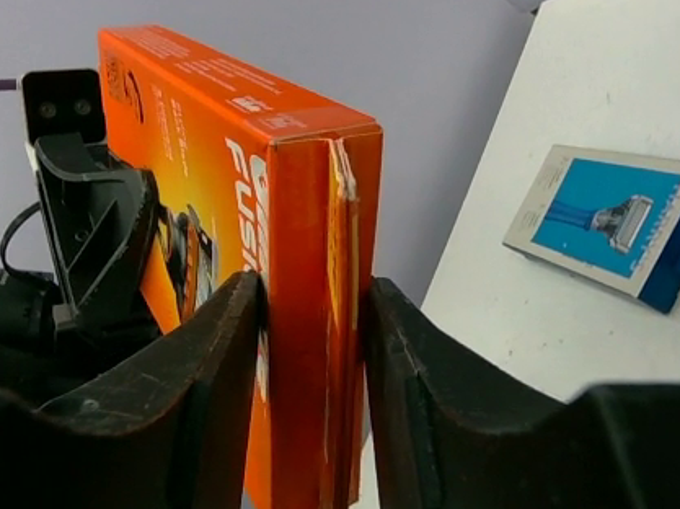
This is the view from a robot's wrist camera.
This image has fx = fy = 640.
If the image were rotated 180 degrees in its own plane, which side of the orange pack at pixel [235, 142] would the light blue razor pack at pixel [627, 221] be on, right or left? left
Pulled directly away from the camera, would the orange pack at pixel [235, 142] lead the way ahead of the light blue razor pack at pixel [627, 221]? no
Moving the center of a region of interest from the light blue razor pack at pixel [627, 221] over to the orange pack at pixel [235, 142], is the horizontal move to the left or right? left
